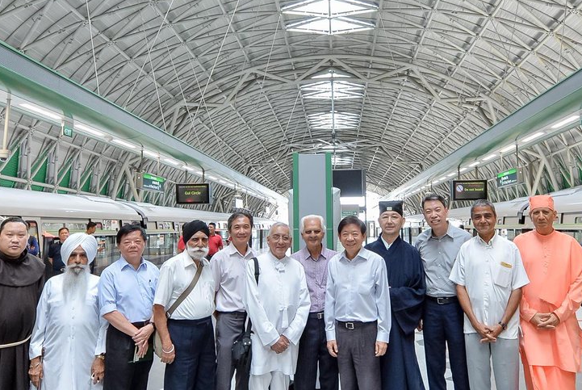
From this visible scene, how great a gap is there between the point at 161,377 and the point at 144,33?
1839 cm

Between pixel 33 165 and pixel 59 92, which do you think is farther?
pixel 33 165

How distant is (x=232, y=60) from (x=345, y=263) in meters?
25.4

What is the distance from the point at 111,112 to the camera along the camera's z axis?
10063mm

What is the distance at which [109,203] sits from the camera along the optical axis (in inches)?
511

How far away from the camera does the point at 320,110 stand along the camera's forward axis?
3884 cm

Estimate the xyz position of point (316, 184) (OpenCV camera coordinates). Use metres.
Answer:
(0.45, -0.18, 8.42)

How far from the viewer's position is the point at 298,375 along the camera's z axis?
12.8ft

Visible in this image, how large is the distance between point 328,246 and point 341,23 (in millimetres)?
17085

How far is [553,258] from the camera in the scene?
3538 millimetres

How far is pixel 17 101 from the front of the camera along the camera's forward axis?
837 centimetres

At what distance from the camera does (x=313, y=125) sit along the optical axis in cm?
4332

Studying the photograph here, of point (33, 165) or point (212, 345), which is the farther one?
point (33, 165)

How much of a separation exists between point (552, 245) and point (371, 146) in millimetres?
45298

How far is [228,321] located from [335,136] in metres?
43.4

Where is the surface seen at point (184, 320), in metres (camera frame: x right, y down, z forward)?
(-0.76, 0.90, 3.64)

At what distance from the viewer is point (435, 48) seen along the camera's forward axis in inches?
988

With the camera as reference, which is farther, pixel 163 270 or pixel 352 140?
pixel 352 140

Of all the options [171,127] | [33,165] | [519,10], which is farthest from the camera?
[171,127]

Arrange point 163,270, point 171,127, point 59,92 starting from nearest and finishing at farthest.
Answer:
point 163,270 → point 59,92 → point 171,127

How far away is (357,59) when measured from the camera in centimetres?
2845

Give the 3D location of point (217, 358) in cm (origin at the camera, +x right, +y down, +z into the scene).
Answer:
(-56, 127, 392)

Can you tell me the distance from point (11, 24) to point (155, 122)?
1245 cm
